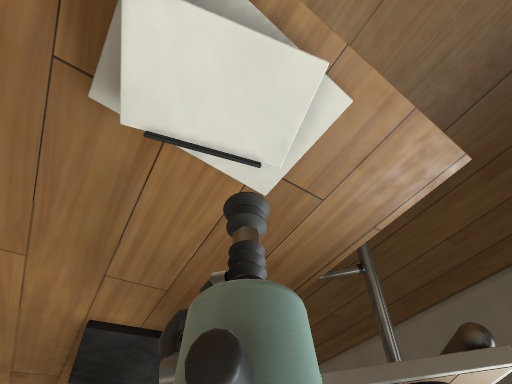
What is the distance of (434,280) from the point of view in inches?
80.83

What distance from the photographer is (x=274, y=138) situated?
256 millimetres

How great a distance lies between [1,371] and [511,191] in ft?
8.483

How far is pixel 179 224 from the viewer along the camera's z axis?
397mm

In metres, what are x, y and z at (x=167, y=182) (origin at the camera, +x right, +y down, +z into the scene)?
(-0.132, -0.014, 0.345)

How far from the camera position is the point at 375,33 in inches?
36.04

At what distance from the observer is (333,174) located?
35.7 cm

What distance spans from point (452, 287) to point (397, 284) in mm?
583

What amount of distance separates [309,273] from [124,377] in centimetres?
73.2

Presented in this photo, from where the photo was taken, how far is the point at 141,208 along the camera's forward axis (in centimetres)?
37.1

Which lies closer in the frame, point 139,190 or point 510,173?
point 139,190

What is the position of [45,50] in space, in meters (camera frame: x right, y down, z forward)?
(-0.219, -0.147, 0.240)

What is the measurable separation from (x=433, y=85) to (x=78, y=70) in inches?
52.19

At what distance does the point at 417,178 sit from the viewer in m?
0.373

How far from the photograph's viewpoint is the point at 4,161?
30.9 cm

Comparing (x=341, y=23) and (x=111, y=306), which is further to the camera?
(x=341, y=23)

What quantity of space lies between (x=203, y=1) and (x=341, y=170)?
270 millimetres

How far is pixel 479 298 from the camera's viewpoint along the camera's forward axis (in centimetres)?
208.5

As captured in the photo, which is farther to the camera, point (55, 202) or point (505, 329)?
point (505, 329)

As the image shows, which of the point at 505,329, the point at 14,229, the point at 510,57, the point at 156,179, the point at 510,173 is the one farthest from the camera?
the point at 505,329

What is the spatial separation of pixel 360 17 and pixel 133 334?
1280 mm

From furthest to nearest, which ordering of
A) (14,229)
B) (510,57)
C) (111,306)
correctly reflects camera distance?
1. (510,57)
2. (111,306)
3. (14,229)

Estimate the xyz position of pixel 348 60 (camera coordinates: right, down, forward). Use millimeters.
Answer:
(106, -151, 265)
